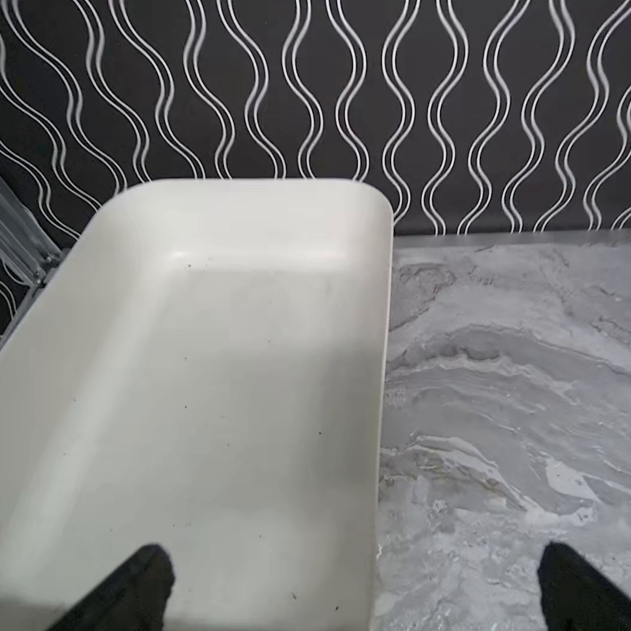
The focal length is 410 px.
Operator: To get my fingers lined up with the cream plastic bin at column 149, row 343, which way and how far do I move sideways?
Robot: Left: 185 mm
